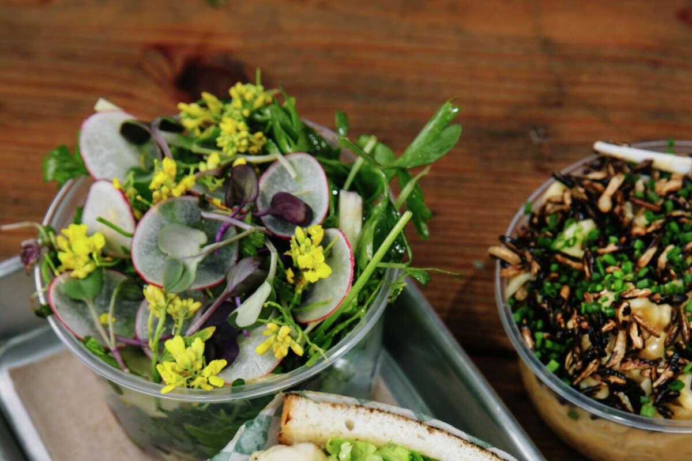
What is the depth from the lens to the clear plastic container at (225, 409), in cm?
64.4
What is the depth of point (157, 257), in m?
0.636
